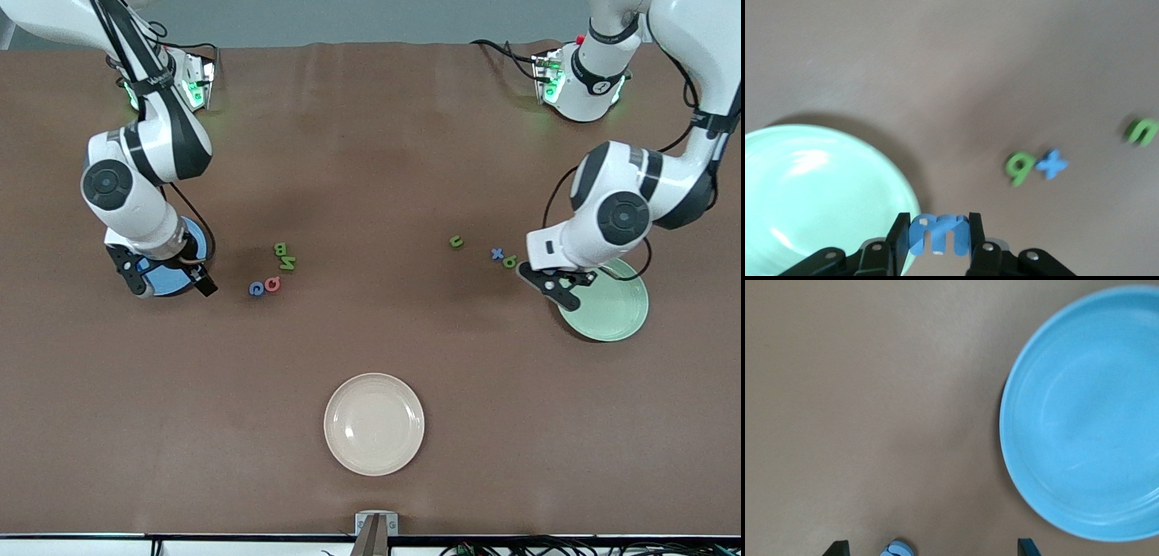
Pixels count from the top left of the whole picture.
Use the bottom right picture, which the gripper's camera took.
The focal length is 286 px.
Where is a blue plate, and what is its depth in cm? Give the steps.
Location: (1105, 418)
Edges: (1092, 294), (1092, 539)
Size in the image = 539 − 294 = 245 px
Physical size ≈ 19.2 cm
Depth = focal length × physical size ÷ size in the image = 286 × 19.2 ÷ 245 = 22.4 cm
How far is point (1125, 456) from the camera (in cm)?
24.8
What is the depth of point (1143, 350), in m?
0.234
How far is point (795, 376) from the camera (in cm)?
24.7
